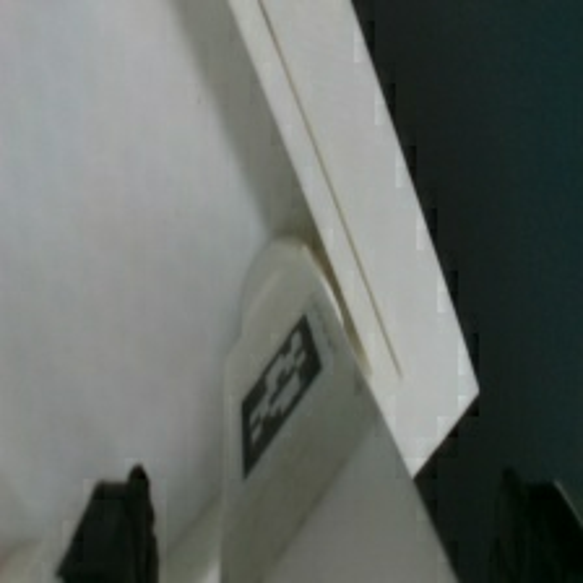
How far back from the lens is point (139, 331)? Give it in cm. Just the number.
15.1
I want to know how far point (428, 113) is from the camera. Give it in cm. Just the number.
15.4
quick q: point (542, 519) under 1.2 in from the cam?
No.
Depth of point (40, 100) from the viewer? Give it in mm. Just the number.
135
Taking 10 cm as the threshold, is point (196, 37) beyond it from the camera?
Yes.
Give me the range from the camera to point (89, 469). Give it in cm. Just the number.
15.7
